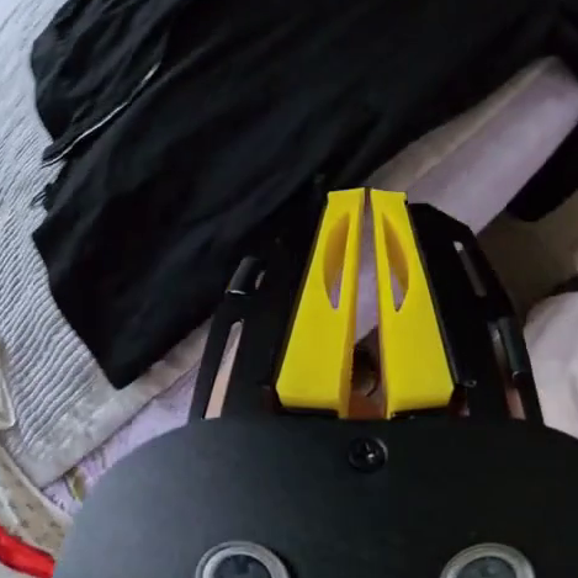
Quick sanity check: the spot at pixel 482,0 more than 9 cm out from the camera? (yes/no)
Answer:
Yes.
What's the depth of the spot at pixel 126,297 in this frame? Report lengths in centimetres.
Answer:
29.5 cm.
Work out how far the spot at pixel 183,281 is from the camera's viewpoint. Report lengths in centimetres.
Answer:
27.4 cm.
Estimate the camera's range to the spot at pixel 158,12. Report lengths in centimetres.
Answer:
29.0 cm.
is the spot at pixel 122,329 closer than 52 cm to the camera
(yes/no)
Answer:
Yes.
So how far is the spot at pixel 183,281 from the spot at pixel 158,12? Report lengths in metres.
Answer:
0.288 m.
